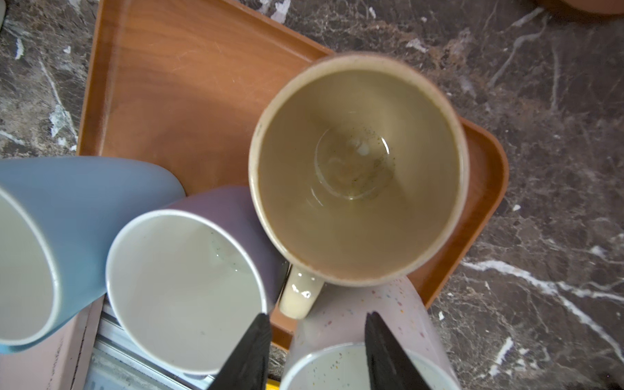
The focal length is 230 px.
**For this image, is the camera closer to the spot at pixel <227, 89> or not, when compared with the spot at pixel <136, 251>? Return a boolean.**
false

**Tell me the distance from the camera to the spot at pixel <99, 222>. Tell me briefly.**
It's about 120 mm away.

**What distance separates the spot at pixel <99, 222> from the spot at pixel <179, 283>? Tell me briefly.**
About 57 mm apart.

**Is it the case that the spot at pixel <263, 223> is closer to the camera than the spot at pixel <485, 151>? Return a boolean.**
true

